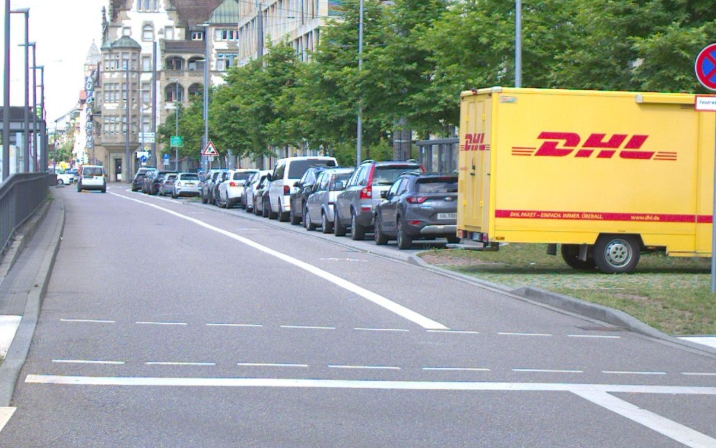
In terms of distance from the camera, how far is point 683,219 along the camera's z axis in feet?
103

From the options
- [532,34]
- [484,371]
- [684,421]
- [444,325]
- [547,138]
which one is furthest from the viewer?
[532,34]

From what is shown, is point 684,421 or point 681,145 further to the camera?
point 681,145

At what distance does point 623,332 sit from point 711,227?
14.1 m

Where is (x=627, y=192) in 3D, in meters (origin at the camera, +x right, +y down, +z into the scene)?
(4.09, -0.47, 31.05)

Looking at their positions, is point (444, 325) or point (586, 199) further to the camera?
point (586, 199)

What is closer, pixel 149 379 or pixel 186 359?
pixel 149 379

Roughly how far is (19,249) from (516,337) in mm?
9644

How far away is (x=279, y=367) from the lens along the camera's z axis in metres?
13.6

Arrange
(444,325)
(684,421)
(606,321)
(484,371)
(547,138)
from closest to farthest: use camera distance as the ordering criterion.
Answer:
(684,421) → (484,371) → (444,325) → (606,321) → (547,138)

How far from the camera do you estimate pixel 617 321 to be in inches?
748

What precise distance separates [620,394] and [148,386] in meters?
2.91

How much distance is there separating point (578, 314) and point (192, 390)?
8.11 metres

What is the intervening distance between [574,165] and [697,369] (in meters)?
16.7

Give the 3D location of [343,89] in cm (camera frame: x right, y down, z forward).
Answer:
(-52, -485, 7400)

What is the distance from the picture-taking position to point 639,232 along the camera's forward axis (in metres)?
31.2

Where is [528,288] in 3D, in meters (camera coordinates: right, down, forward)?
(1.94, 0.73, 23.25)

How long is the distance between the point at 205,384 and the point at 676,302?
367 inches

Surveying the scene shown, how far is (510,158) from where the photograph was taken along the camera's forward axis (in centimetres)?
3070

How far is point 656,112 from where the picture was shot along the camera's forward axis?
31095 millimetres

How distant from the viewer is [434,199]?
39.5 meters

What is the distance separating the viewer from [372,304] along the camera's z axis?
64.9ft

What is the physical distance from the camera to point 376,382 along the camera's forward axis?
12849 millimetres
